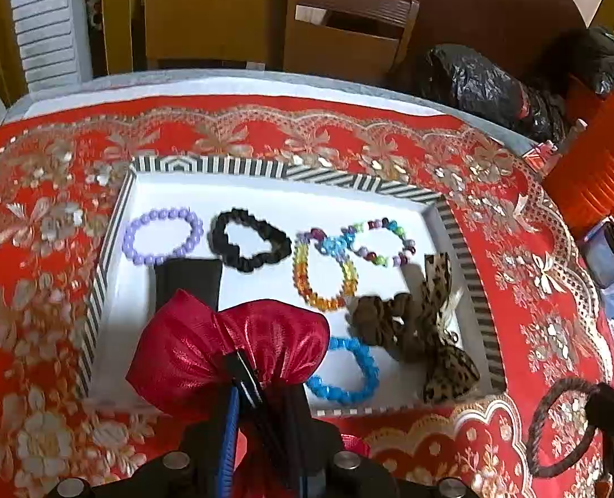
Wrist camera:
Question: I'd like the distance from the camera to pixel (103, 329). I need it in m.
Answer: 0.217 metres.

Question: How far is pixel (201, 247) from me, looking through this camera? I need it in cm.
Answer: Depth: 29.0 centimetres.

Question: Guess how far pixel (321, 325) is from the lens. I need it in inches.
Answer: 5.5 inches, roughly.

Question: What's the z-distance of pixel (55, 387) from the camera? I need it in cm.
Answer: Depth: 18.8 centimetres.

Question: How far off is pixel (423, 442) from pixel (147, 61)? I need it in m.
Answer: Somewhere around 1.112 metres.

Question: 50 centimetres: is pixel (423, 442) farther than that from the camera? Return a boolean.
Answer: False

